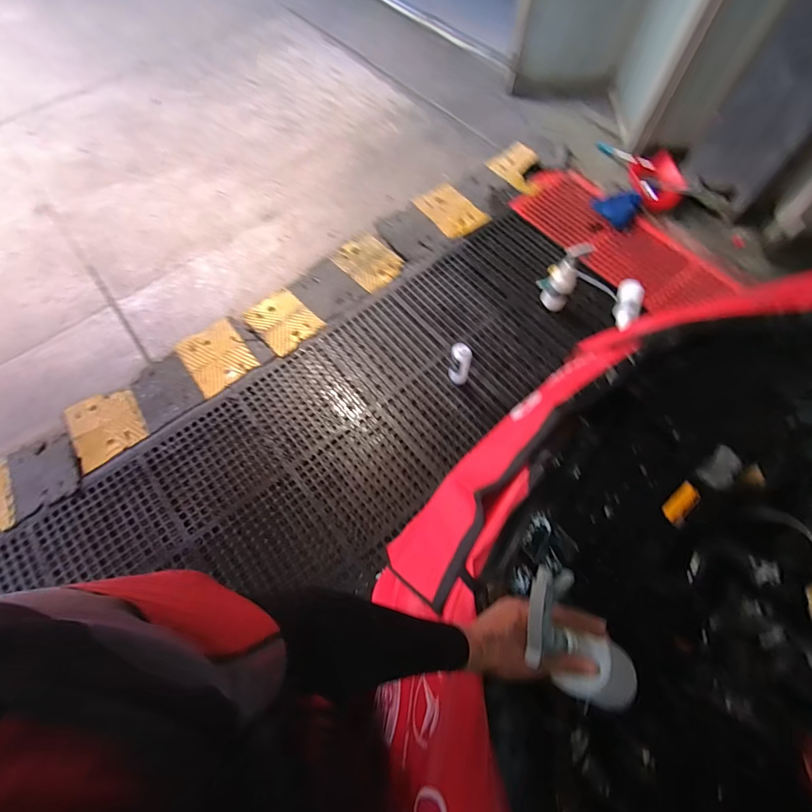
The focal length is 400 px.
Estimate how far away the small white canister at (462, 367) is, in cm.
155.5
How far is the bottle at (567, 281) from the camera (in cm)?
169.3
